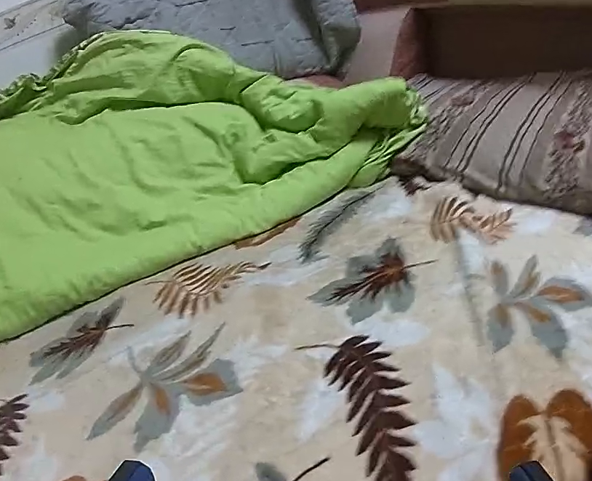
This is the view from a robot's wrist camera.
> Give an estimate of the distance between the striped pillow @ x=590, y=147 and the green quilt @ x=102, y=197.
748 mm.
> Find how much deeper the green quilt @ x=102, y=197 is than the striped pillow @ x=590, y=147 in this image.
151 mm.
> Which is the closer of the two, pixel x=225, y=8 or the leaf-patterned blanket @ x=262, y=379?
The leaf-patterned blanket @ x=262, y=379.
> Distance of pixel x=180, y=33 from camera < 1900 mm? (Y/N)
Y.
> Distance, pixel x=415, y=46 to the leaf-patterned blanket @ x=262, y=379?
908 mm.
> Pick the nearer of pixel x=505, y=389 and pixel x=11, y=420.
Pixel x=505, y=389.
> How far from pixel x=11, y=420 is pixel x=462, y=269?
519 mm.
> I want to know how far pixel x=585, y=17 is from the camera.
613 mm.
